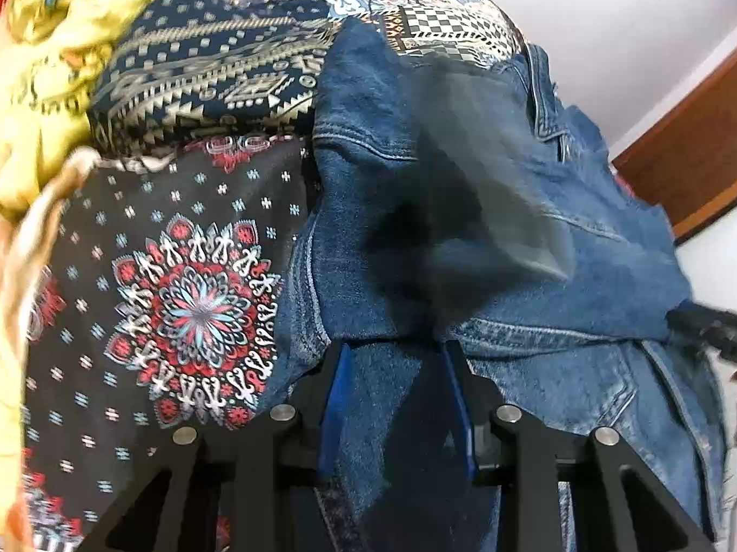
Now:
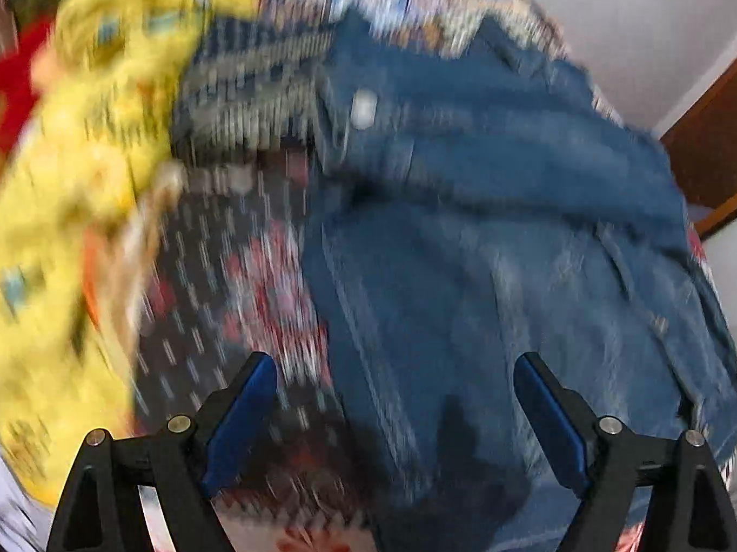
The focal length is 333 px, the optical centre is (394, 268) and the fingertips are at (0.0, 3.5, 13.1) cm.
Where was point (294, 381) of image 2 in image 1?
[193, 414]
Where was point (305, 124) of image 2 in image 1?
[229, 107]
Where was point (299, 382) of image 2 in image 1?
[198, 415]
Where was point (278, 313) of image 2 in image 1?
[173, 329]
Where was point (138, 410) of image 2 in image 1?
[27, 431]
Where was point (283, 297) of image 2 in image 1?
[181, 312]
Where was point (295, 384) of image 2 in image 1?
[194, 418]
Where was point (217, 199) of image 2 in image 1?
[122, 194]
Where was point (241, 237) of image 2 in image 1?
[139, 241]
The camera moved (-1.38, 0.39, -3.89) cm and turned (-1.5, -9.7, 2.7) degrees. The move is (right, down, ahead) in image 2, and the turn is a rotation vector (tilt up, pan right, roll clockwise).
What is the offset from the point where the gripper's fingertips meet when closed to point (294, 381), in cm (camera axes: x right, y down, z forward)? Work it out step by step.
Match in image 1: (193, 414)
Lens distortion: too large to triangulate
Depth ~ 17.3 cm
Right of the camera ~ -5.6 cm
Down from the camera ~ 6.4 cm
From the fingertips = (right, down, depth) - fingertips = (-5.6, 6.4, 17.3) - (0.0, 3.5, 13.1) = (-5.6, 2.9, 4.2) cm
Between the fingers? no
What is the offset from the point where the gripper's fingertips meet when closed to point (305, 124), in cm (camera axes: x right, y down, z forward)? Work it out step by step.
Match in image 1: (229, 107)
Lens distortion: too large to triangulate
Depth ~ 23.1 cm
Right of the camera ~ -6.8 cm
Down from the camera ~ -11.0 cm
From the fingertips = (right, down, depth) - fingertips = (-6.8, -11.0, 23.1) - (0.0, 3.5, 13.1) = (-6.8, -14.5, 10.0) cm
Between the fingers? no
